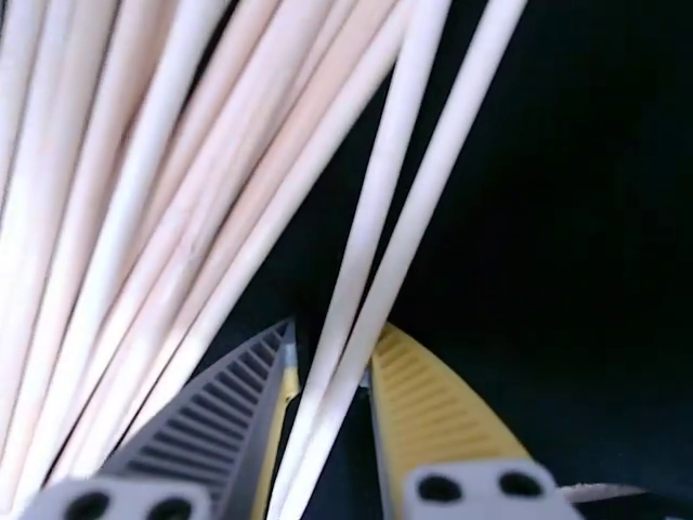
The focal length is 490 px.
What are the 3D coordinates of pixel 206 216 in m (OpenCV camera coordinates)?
(-0.028, -0.008, 0.109)

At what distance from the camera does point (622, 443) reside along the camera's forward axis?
0.464 ft

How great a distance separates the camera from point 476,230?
11.1cm

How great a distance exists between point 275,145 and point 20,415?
10.0 centimetres

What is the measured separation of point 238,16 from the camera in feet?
0.312

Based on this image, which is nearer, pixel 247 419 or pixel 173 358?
pixel 247 419

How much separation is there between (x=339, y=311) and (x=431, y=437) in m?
0.036

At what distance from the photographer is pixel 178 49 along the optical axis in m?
0.096

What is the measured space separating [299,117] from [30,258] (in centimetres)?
6.9

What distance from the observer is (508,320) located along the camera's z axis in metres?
0.122

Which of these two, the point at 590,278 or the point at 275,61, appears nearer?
the point at 275,61

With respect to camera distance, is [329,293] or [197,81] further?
[329,293]

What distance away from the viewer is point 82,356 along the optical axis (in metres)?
0.122

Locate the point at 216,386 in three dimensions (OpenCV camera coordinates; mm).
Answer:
(-24, 27, 100)

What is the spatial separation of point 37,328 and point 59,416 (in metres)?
0.026

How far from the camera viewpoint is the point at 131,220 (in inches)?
4.28

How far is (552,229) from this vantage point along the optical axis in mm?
111

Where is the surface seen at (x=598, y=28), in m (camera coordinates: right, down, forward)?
(0.049, -0.042, 0.092)

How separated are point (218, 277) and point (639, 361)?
0.358ft

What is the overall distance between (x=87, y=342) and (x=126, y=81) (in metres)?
0.063

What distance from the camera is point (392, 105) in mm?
96
